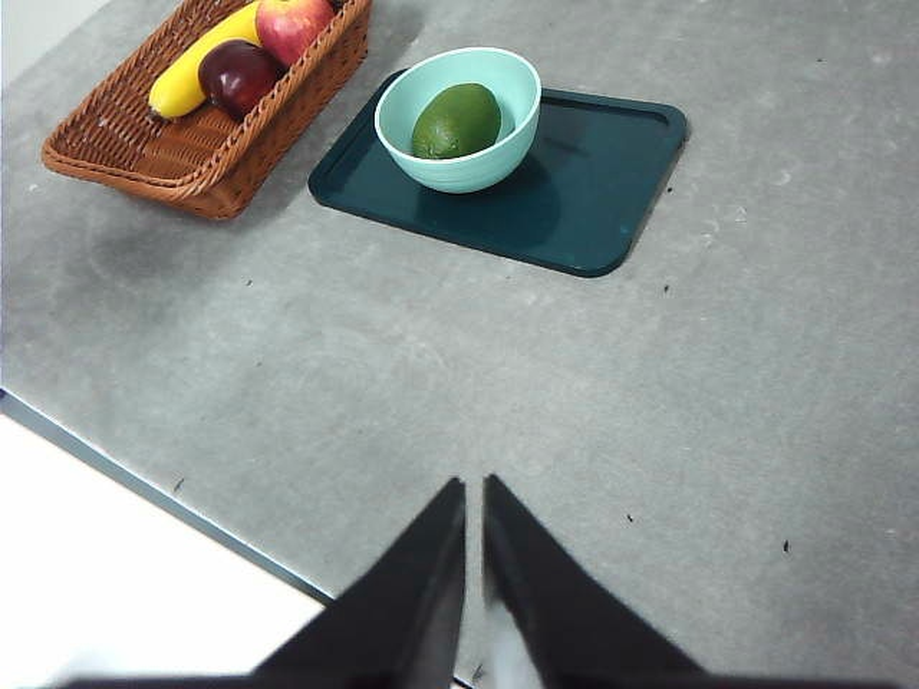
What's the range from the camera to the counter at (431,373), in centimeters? 41.2 centimeters
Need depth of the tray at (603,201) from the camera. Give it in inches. 17.9 inches
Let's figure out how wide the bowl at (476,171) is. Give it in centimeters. 11.2 centimeters
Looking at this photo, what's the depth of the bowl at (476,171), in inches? 17.1 inches
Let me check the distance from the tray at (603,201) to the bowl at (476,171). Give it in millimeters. 93 millimeters
